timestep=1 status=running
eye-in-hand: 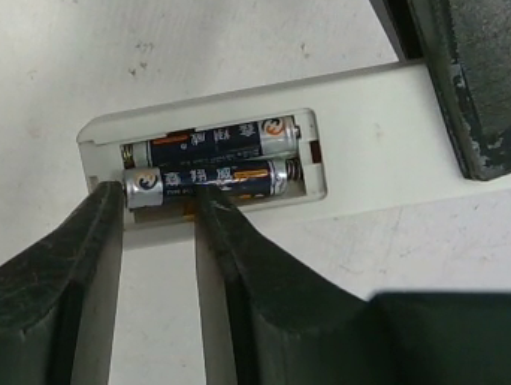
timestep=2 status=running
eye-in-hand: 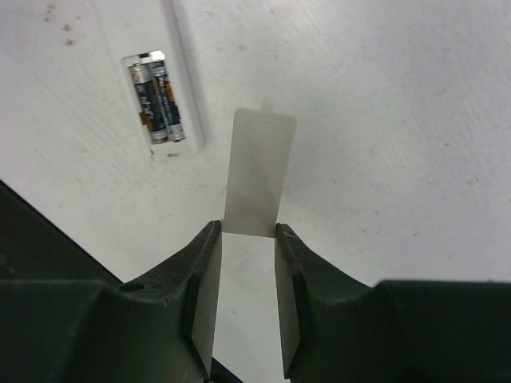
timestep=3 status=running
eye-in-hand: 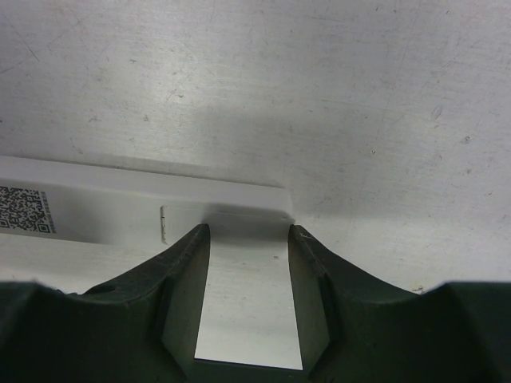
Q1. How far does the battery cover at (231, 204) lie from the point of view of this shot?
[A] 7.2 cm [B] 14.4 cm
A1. B

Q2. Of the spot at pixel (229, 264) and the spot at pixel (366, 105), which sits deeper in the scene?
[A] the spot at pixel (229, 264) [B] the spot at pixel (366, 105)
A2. A

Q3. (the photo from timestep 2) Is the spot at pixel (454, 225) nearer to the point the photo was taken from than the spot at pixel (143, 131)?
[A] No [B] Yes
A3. A

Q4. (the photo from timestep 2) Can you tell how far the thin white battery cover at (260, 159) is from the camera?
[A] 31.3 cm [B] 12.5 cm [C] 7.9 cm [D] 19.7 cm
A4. B

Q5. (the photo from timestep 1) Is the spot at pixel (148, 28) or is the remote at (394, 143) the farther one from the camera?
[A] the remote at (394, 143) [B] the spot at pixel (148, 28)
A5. B

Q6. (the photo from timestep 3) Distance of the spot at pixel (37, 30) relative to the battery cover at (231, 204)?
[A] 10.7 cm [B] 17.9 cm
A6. A

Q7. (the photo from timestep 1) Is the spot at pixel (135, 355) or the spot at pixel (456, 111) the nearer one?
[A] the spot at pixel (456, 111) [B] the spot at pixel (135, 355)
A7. A

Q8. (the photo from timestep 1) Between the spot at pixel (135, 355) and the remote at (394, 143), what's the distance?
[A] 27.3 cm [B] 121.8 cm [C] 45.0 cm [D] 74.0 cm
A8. A

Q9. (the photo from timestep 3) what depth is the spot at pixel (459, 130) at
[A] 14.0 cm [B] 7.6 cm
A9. A

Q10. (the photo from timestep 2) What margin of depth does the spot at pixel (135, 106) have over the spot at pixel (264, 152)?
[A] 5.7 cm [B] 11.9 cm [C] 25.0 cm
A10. A

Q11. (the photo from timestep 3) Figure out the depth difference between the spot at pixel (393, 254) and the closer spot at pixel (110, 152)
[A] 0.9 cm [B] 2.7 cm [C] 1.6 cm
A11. B

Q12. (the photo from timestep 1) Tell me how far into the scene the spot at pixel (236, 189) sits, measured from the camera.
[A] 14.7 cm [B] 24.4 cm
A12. A

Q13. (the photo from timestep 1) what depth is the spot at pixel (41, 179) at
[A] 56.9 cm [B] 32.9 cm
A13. B

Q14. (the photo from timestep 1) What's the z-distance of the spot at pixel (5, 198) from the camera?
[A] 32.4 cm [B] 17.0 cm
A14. A

